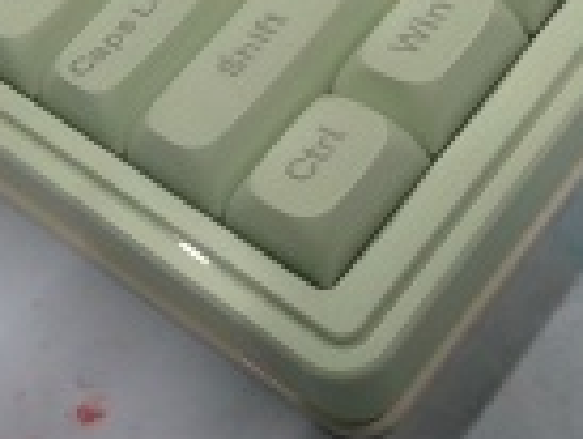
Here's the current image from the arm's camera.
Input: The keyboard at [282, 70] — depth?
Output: About 0.126 m
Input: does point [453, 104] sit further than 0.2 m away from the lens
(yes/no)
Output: No
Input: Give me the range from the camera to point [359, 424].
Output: About 0.125 m
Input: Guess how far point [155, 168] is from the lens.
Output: About 0.128 m
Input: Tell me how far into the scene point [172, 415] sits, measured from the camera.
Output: About 0.136 m
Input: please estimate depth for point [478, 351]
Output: About 0.131 m
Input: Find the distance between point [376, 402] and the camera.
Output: About 0.119 m
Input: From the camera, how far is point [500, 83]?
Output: About 0.130 m
